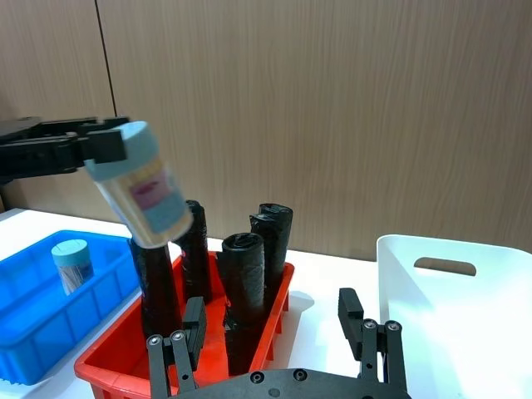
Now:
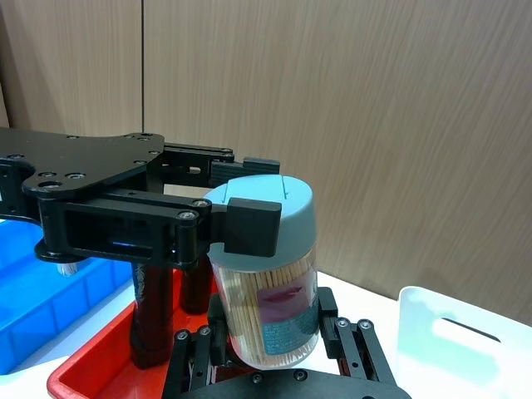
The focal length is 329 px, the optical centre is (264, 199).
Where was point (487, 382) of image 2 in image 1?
[473, 307]
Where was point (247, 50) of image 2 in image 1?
[203, 66]
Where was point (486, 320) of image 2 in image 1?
[457, 249]
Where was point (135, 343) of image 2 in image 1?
[148, 332]
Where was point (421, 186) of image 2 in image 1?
[378, 151]
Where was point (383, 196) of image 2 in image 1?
[349, 168]
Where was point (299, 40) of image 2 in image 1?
[246, 48]
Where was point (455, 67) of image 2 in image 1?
[380, 43]
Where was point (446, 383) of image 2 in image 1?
[439, 317]
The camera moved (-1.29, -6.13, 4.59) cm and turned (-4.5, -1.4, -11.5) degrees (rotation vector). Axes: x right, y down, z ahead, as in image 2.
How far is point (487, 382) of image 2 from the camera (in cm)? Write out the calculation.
In image 1: (473, 307)
Lens distortion: small
With the camera's turn undone = (473, 307) rotated by (4.5, 1.4, 11.5) degrees = (455, 320)
Shift in y = 320 - 382 = -62 px
Pixels from centre = 320 - 199 = 121 px
Depth = (focal length * move down - pixels from centre * move ahead) / shift = (329 * (-6.13) - 121 * 4.59) / (-62) = (-2016.77 - 555.39) / (-62) = -2572.16 / (-62) = 41.5 cm
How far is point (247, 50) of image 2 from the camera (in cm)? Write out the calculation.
In image 1: (203, 66)
Lens distortion: small
With the camera's turn undone = (203, 66) rotated by (4.5, 1.4, 11.5) degrees = (240, 26)
Shift in y = 26 - 50 = -24 px
Pixels from centre = 26 - 199 = -173 px
Depth = (focal length * move down - pixels from centre * move ahead) / shift = (329 * (-6.13) - (-173) * 4.59) / (-24) = (-2016.77 - (-794.07)) / (-24) = -1222.7 / (-24) = 50.9 cm
